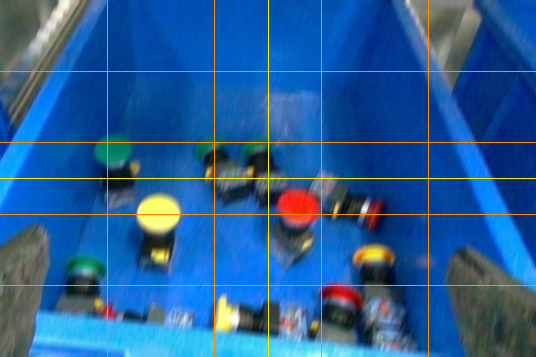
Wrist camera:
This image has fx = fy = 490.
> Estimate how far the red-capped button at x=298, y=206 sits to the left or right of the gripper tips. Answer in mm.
Right: 82 mm
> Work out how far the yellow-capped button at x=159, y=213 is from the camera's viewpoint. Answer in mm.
Approx. 453 mm
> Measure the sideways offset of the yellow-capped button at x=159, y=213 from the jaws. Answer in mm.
Left: 47 mm
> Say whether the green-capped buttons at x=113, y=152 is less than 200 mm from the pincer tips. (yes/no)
No
